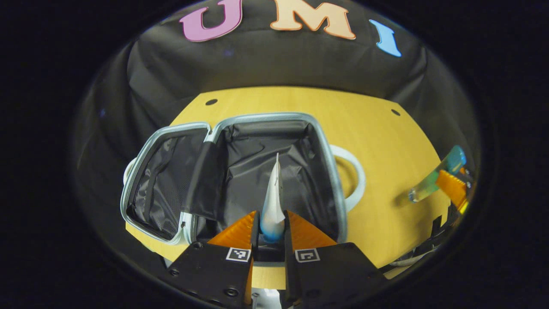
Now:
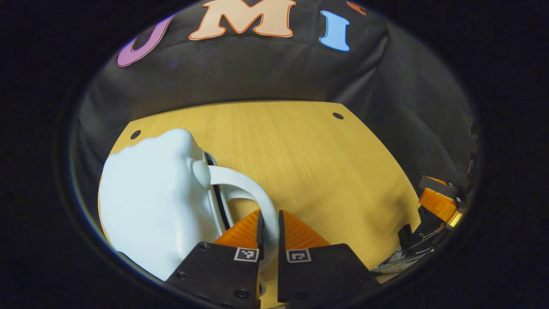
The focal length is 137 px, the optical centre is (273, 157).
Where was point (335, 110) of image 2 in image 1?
[393, 107]
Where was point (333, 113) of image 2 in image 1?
[391, 109]
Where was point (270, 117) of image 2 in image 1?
[341, 104]
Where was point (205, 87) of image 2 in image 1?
[283, 71]
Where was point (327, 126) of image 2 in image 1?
[387, 120]
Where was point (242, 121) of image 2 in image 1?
[318, 104]
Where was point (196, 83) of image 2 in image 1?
[274, 66]
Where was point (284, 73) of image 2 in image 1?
[352, 68]
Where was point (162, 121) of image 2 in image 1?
[238, 96]
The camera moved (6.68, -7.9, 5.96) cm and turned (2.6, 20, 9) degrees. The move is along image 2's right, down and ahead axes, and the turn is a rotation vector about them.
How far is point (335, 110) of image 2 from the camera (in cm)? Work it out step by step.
In image 1: (393, 107)
Lens distortion: too large to triangulate
Depth by eye ≈ 60.3 cm
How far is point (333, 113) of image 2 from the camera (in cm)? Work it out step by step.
In image 1: (391, 109)
Lens distortion: too large to triangulate
Depth by eye ≈ 57.7 cm
